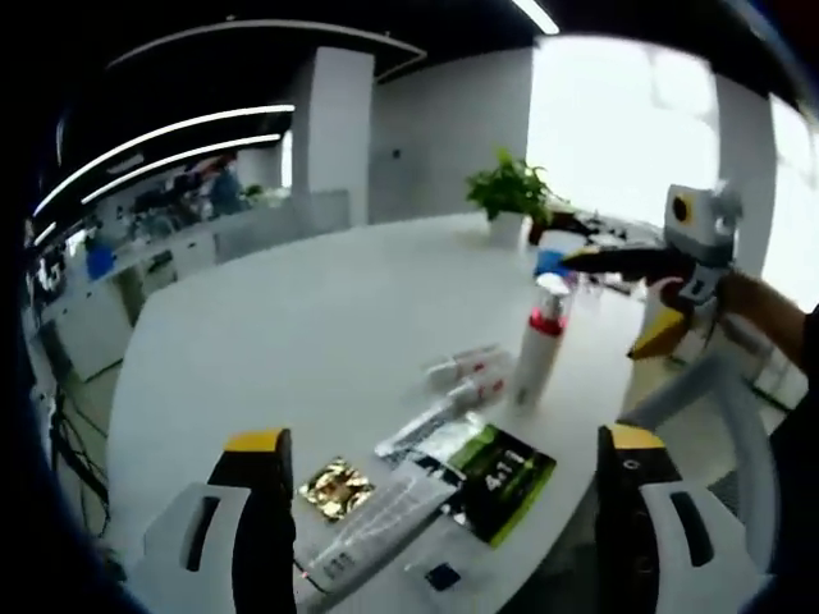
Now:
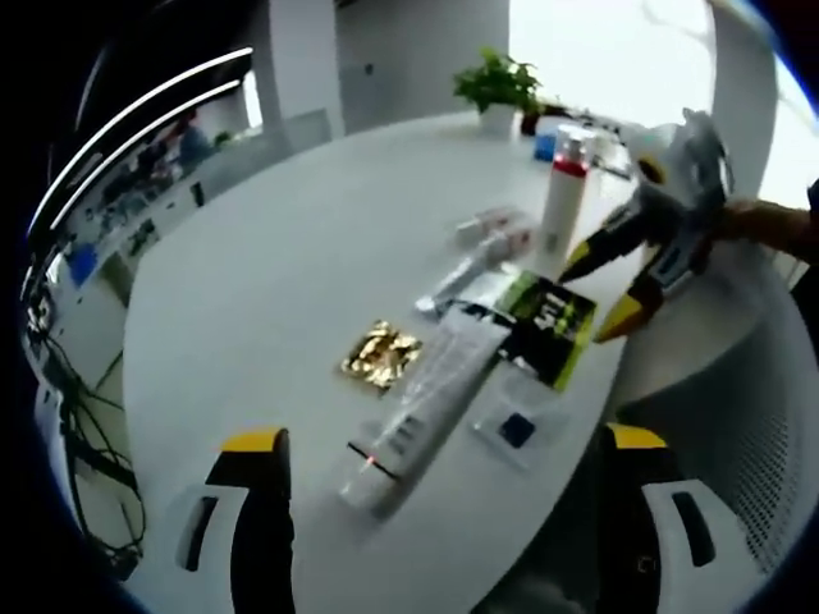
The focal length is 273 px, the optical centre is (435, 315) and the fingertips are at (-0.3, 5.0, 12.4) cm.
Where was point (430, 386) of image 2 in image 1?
[368, 532]
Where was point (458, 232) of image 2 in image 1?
[431, 374]
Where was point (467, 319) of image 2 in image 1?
[418, 472]
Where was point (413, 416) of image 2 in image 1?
[347, 553]
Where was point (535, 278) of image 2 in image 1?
[497, 432]
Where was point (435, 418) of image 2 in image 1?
[366, 558]
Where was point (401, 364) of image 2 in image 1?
[351, 501]
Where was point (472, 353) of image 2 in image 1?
[413, 508]
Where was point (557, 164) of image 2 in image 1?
[533, 321]
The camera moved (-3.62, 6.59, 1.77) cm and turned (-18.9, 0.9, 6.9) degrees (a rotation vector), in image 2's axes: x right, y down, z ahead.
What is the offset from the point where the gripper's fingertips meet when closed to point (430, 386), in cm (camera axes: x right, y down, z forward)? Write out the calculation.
Same point in image 1: (368, 532)
Lens distortion: too large to triangulate
Estimated depth ≈ 18.9 cm
Right of the camera ≈ -0.3 cm
Down from the camera ≈ 5.1 cm
From the fingertips = (right, down, depth) − fingertips = (-0.3, 5.1, 18.9) − (-0.3, 5.0, 12.4) = (0.0, 0.1, 6.5) cm
Between the fingers? no
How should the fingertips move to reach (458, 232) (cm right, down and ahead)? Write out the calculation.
Same point in image 1: (431, 374)
Lens distortion: too large to triangulate
Estimated depth ≈ 33.3 cm
Right of the camera ≈ 3.0 cm
Down from the camera ≈ -10.5 cm
From the fingertips = (right, down, depth) − fingertips = (3.0, -10.5, 33.3) − (-0.3, 5.0, 12.4) = (3.3, -15.5, 20.9) cm
Between the fingers? no
